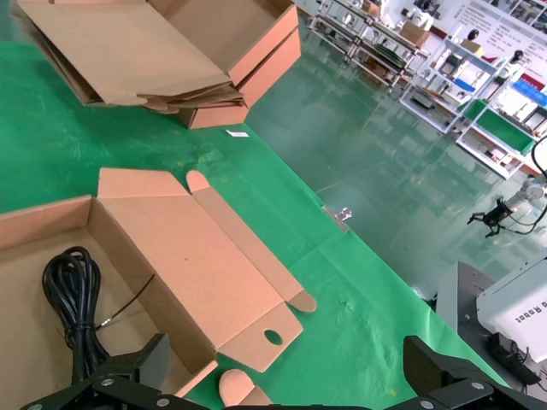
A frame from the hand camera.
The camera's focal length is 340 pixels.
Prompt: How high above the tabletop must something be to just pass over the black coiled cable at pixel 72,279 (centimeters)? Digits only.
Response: 4.6

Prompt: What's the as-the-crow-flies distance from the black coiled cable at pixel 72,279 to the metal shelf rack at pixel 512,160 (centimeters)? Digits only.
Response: 553.0

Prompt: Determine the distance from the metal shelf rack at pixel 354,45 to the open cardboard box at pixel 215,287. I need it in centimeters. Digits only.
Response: 602.0

